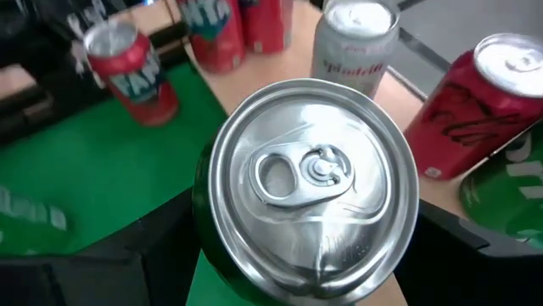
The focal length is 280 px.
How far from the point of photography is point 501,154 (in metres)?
0.202

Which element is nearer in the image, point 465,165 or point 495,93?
point 495,93

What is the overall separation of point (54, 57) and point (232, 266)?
391mm

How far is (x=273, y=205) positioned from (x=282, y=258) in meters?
0.013

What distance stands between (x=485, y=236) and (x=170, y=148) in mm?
335

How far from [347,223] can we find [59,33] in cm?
38.4

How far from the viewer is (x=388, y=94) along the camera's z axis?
0.318 metres

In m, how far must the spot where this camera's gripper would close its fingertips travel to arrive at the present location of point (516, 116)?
0.165

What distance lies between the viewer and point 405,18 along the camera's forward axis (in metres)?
1.687

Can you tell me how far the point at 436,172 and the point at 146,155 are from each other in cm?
32.3

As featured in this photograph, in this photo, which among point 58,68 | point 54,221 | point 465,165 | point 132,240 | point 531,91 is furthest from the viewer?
point 58,68

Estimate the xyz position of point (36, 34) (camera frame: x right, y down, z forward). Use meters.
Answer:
(-0.249, -0.123, 0.290)

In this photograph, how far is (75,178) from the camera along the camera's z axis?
336 millimetres

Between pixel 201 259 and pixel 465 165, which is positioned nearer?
pixel 465 165

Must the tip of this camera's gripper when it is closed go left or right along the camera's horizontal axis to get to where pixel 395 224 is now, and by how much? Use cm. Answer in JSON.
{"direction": "right", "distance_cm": 2.3}

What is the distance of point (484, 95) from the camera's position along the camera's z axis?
176mm

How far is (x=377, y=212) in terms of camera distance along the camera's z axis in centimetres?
7.3

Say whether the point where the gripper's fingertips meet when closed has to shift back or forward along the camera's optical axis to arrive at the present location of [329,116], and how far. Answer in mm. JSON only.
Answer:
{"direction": "back", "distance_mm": 29}

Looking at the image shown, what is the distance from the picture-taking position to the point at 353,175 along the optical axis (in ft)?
0.241

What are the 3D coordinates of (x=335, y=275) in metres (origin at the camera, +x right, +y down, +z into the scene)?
(0.016, 0.030, 0.066)

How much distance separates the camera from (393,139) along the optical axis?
0.262 ft

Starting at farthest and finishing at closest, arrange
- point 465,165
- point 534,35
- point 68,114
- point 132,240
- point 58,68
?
1. point 534,35
2. point 68,114
3. point 58,68
4. point 465,165
5. point 132,240

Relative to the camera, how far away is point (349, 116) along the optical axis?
0.266 feet

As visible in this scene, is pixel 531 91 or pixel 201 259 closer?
pixel 531 91

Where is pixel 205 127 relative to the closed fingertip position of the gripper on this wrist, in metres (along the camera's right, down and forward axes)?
(-0.094, -0.049, 0.252)

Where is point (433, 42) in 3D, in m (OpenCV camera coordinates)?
(0.947, -0.618, 1.570)
